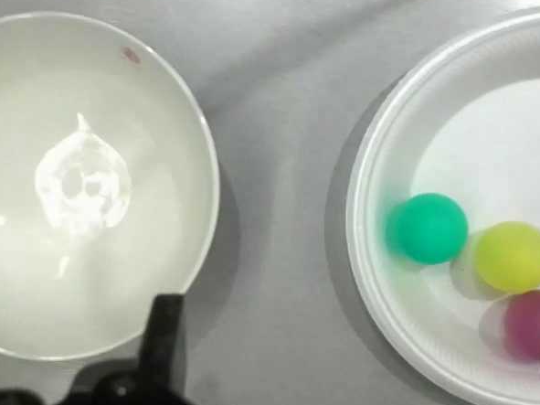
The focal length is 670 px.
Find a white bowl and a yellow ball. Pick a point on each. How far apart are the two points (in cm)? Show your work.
White bowl: pixel (49, 167), depth: about 40.3 cm
Yellow ball: pixel (512, 250), depth: about 36.6 cm
Offset in the image plane: about 26.7 cm
Depth offset = 40.3 - 36.6 = 3.7 cm
Straight-line distance = sqrt(offset in the image plane^2 + depth offset^2) = sqrt(26.7^2 + 3.7^2) = 27.0 cm
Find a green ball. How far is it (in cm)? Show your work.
Location: (427, 229)
Edge pixels: (390, 215), (465, 240)
Apparent size = sqrt((465 - 390)^2 + (240 - 215)^2) = 79 px
Physical size: about 4.3 cm
Depth = focal length * physical size / apparent size = 670 * 4.3 / 79 = 36.5 cm
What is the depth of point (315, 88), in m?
0.398
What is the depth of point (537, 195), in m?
0.390
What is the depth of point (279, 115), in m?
0.401
